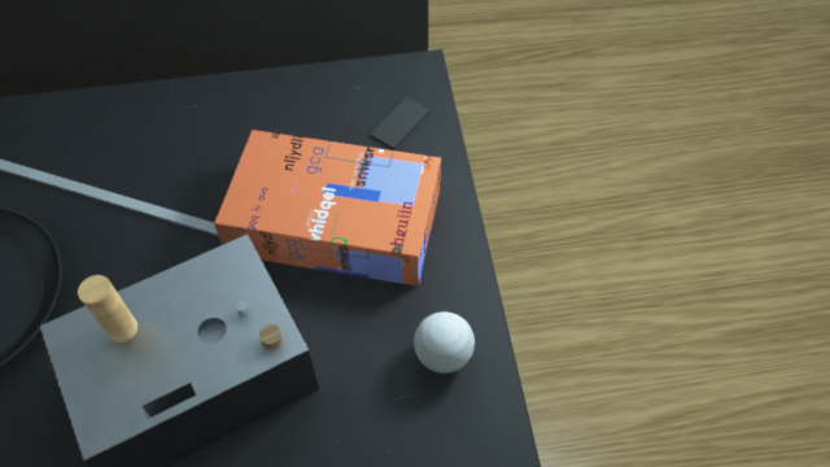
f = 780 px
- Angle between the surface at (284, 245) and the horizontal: 90 deg
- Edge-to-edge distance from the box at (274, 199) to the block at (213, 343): 2.0 cm
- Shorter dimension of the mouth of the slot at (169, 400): 1.2 cm
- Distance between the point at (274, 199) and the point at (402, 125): 17.5 cm
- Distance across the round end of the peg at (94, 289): 2.2 cm
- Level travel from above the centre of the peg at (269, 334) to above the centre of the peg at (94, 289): 11.5 cm
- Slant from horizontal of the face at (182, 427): 90 deg
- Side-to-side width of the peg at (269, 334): 1.6 cm
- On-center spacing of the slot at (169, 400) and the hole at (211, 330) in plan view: 6.0 cm
